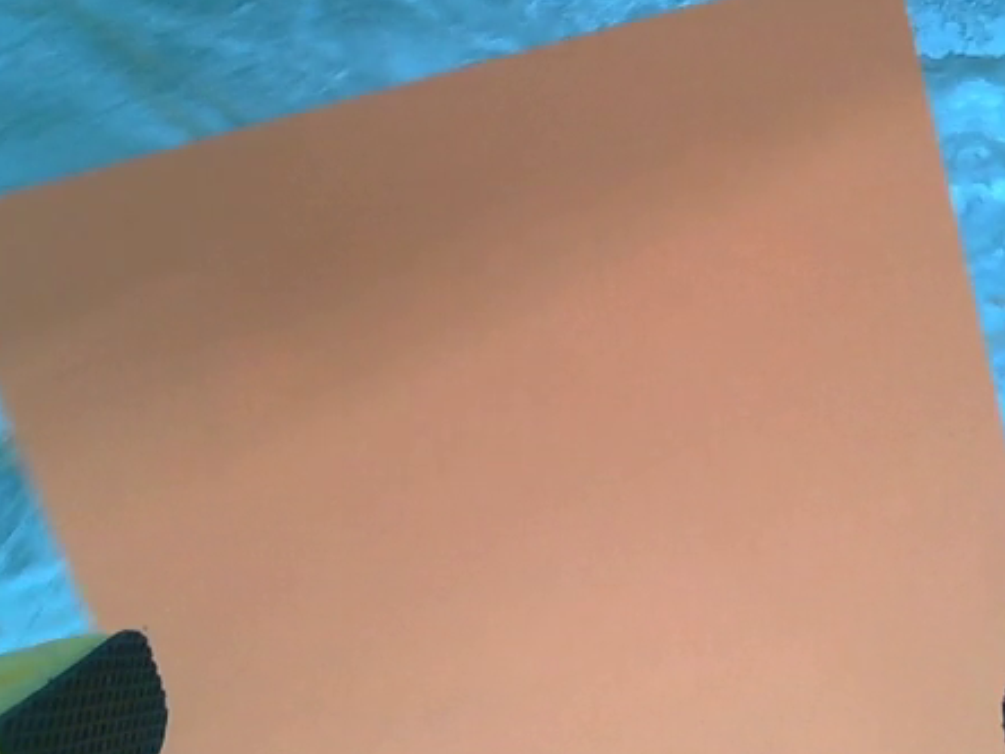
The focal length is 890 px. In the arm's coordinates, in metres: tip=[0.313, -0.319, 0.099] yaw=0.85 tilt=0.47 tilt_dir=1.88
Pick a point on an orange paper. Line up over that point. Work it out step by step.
Orange paper: at (517, 426)
Spot straight below the gripper: (474, 508)
Gap right in the picture ~ 0.007 m
Gap up in the picture ~ 0.016 m
Picture right, in the arm's axes = (cos(yaw), sin(yaw)) = (cos(0.85), sin(0.85)) = (0.660, 0.751)
Picture up, in the arm's axes = (-sin(yaw), cos(yaw)) = (-0.751, 0.660)
Move = gap right * picture right + gap up * picture up = 0.007 * (0.660, 0.751) + 0.016 * (-0.751, 0.660) = (-0.007, 0.016) m
Goal = tip + move = (0.313, -0.319) + (-0.007, 0.016) = (0.306, -0.303) m
Length of the move = sqrt((-0.007)**2 + 0.016**2) = 0.017 m
Lined up before the move (within 0.02 m)? 0.017 < 0.02, so yes
